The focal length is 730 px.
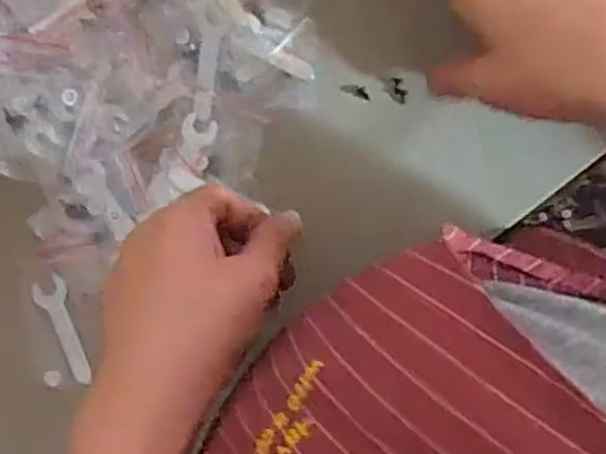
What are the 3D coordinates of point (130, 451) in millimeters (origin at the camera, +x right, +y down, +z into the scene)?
(-65, 85, 279)

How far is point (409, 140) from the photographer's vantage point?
0.443m

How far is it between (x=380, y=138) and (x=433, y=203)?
0.166 ft

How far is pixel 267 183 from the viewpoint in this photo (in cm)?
44.7

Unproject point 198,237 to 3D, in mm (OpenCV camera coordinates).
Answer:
(-47, 5, 330)

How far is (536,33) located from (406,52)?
0.141m

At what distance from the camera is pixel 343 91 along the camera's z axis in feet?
1.464

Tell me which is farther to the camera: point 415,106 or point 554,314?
point 415,106

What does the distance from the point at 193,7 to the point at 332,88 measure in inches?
3.84

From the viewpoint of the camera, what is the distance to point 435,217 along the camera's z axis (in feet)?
1.429

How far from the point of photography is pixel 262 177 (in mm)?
448

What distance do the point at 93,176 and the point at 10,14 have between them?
0.107 m

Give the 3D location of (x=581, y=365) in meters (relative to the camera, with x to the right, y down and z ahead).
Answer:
(0.103, 0.051, 0.276)

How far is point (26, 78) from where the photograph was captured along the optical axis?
0.435 metres

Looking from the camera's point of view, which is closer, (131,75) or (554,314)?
(554,314)

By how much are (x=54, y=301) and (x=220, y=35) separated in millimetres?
192

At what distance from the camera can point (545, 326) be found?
29.1 centimetres

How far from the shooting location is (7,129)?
44.4cm

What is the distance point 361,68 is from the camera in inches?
17.56

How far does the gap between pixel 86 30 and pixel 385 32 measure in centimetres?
17.9
